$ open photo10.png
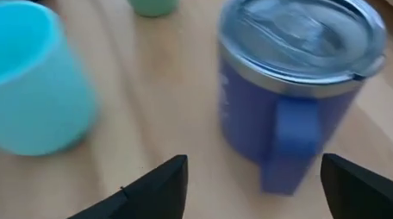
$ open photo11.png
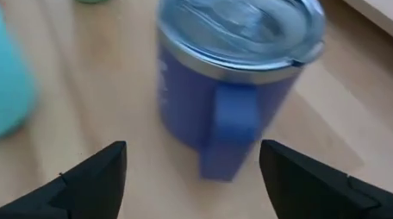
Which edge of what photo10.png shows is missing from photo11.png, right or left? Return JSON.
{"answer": "left"}

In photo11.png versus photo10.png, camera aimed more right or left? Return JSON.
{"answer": "right"}

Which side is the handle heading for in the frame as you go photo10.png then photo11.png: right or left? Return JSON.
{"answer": "left"}

